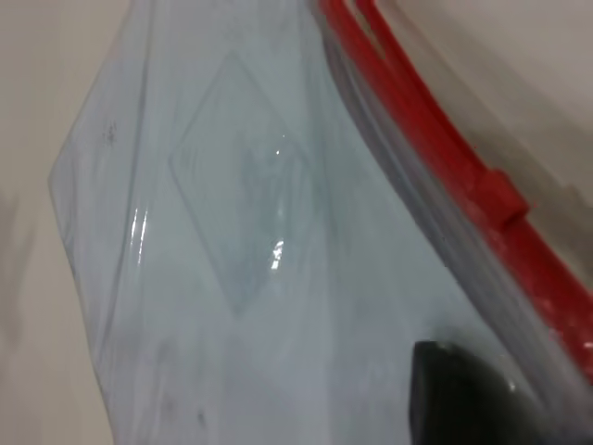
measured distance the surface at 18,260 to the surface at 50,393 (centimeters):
11.0
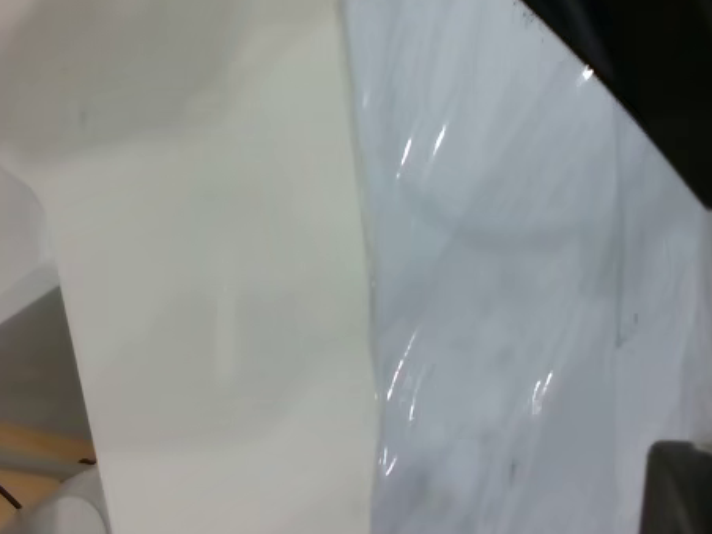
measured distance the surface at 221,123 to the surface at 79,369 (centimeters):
12.2
